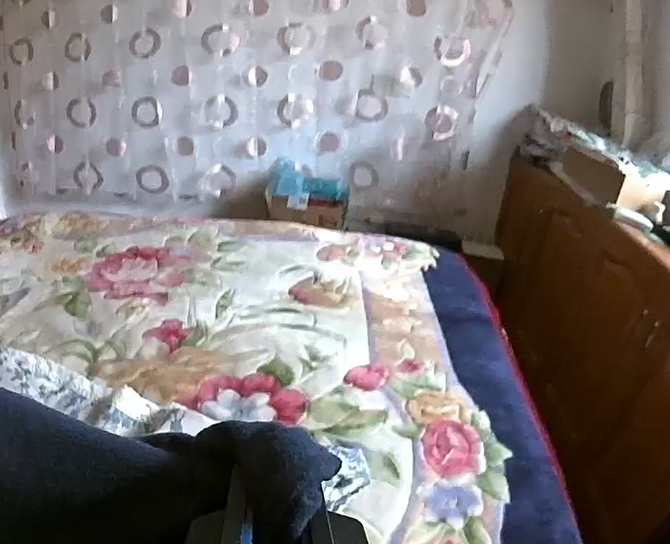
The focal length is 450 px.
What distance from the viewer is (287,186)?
1.786 metres

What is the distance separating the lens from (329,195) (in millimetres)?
1779

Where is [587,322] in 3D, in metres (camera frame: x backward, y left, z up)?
(-1.357, -0.845, -0.124)

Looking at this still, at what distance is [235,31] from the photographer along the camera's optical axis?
1.608 metres

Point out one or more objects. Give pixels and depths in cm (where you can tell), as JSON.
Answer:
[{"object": "bed", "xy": [483, 335]}, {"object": "low wooden cabinet", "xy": [666, 335], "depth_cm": 101.9}]

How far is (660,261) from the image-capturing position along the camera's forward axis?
1.071 meters

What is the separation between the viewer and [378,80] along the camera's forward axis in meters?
1.759

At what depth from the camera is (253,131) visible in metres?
1.811

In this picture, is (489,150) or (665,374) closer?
(665,374)

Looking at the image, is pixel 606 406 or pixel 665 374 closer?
pixel 665 374

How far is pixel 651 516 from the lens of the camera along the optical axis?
893 mm

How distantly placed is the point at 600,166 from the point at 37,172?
2258mm

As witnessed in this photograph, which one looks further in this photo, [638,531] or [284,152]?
[284,152]

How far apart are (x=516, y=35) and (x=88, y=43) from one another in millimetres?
1757

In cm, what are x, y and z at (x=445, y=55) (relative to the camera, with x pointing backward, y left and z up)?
(-172.1, -47.0, 91.1)

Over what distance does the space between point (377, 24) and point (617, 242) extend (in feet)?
3.869

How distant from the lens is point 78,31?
1492mm

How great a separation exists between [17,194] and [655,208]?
2629 mm
